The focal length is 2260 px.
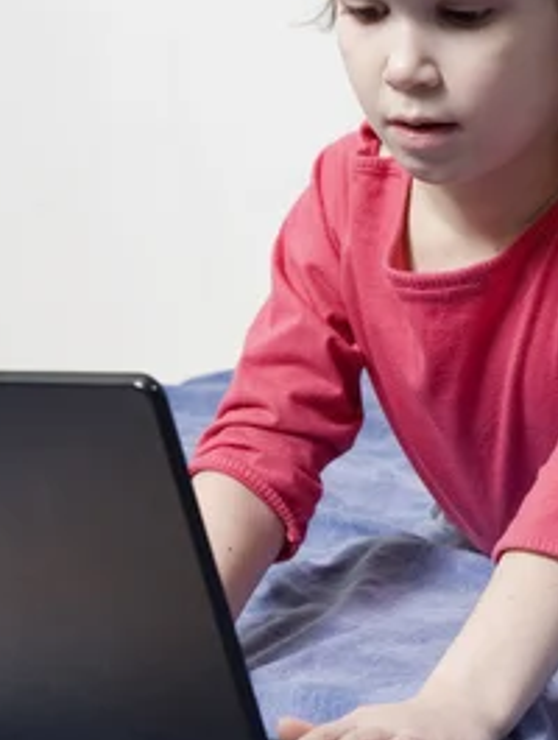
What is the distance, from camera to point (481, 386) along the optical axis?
1.45 meters

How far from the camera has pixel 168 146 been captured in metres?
3.03

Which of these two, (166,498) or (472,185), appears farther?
(472,185)

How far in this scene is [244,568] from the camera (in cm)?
143

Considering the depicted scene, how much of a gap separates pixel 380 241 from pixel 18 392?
0.62 m

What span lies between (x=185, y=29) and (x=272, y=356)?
1.52m

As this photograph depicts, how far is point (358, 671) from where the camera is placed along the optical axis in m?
1.31

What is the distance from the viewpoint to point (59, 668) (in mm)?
931

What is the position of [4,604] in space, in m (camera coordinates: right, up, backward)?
(-0.11, -0.10, -0.94)

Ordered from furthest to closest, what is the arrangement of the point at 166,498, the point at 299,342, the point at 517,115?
the point at 299,342, the point at 517,115, the point at 166,498

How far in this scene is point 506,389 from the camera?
143 cm

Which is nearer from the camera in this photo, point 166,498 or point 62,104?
point 166,498

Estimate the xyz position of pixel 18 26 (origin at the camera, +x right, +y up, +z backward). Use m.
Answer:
(-0.36, 0.47, -3.12)

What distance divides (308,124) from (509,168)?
1.53 metres

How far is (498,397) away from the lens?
4.73ft

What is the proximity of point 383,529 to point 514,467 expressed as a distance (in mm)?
253

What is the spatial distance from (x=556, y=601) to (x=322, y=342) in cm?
40

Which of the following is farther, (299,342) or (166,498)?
(299,342)

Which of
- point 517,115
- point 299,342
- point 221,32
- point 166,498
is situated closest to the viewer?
point 166,498

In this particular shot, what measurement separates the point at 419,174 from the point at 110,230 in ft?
5.99

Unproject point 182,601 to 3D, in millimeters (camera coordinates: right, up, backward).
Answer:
(-37, -88, -860)

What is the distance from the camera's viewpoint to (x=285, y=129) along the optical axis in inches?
115

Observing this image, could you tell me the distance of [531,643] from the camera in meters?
1.14
